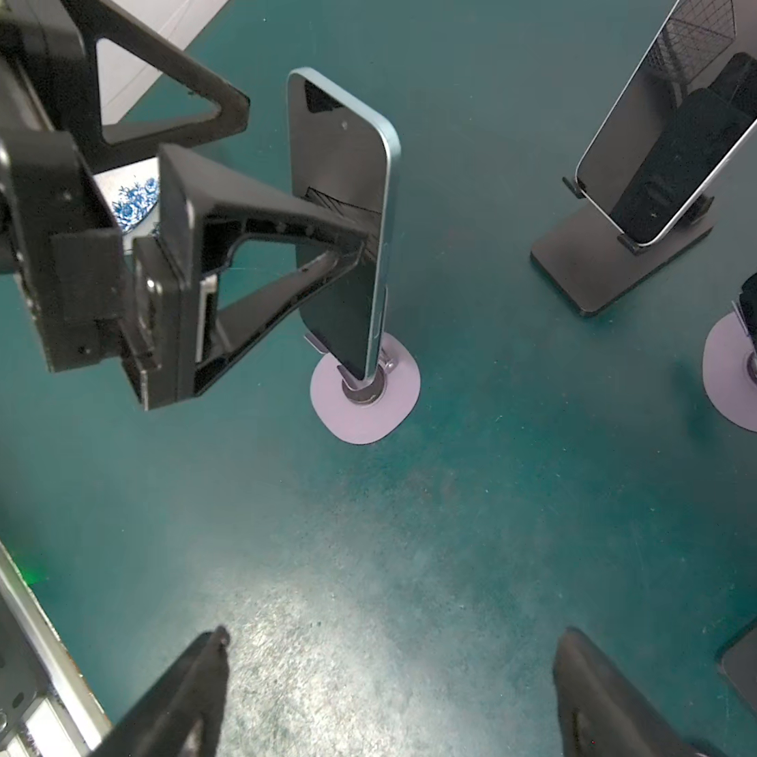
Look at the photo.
**What left-right shift would put the TCP in line with the phone stand seen at [359, 410] in mm? No need to be exact.**
left 18 mm

**What is the remaining forward travel for the fingers to reach the phone stand seen at [359, 410]?
A) 244 mm
B) 117 mm**
A)

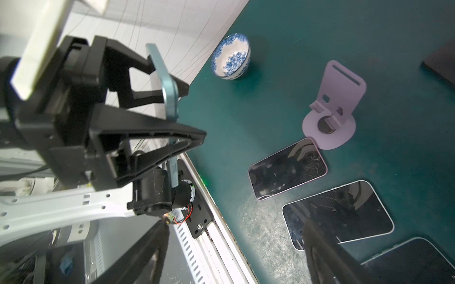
**What left-right shift would put the TCP in line with the lilac phone stand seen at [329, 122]?
A) left 149 mm
B) right 149 mm**
B)

**What is the remaining forward travel for the fingers to reach the lilac phone stand?
A) 90 mm
B) 168 mm
C) 588 mm
D) 314 mm**
B)

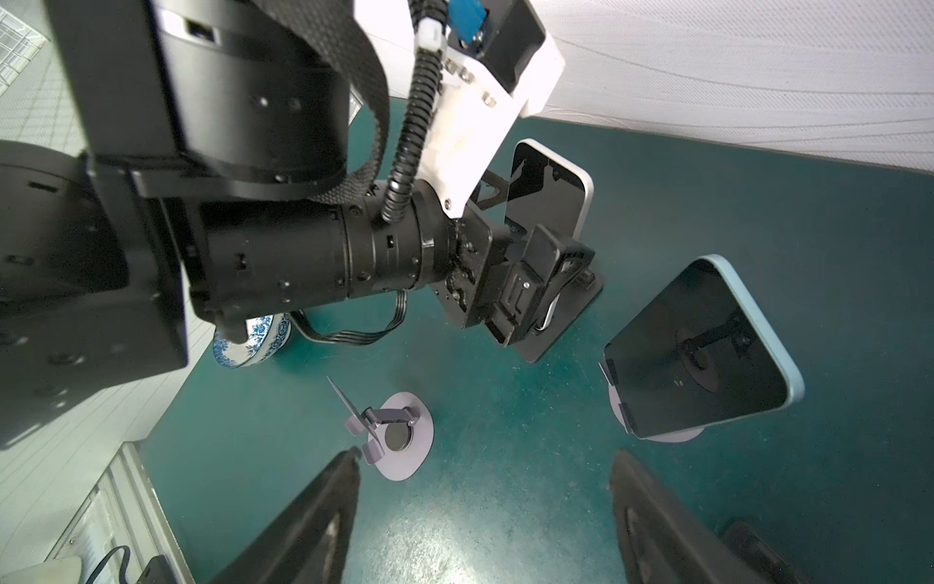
**What left-right shift would put the TCP in line with the phone seen at [549, 195]?
A) left 50 mm
B) right 50 mm**
B)

**What is the remaining forward travel for the fingers to reach the phone seen at [549, 195]?
A) 64 mm
B) 172 mm
C) 105 mm**
B)

